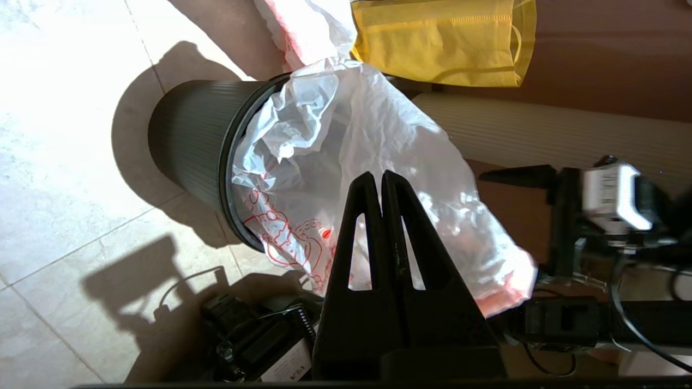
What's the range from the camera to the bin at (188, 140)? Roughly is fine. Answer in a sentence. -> The scene depth at the bin at (188, 140) is 466 mm.
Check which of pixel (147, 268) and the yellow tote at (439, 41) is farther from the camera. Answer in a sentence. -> Given pixel (147, 268) and the yellow tote at (439, 41), the farther one from the lens is the yellow tote at (439, 41).
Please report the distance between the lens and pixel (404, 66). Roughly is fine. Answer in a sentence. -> Pixel (404, 66) is at a depth of 854 mm.
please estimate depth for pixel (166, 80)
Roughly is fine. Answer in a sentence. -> The scene depth at pixel (166, 80) is 580 mm.
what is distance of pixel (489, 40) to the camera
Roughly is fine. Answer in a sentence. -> The z-distance from the camera to pixel (489, 40) is 692 mm.
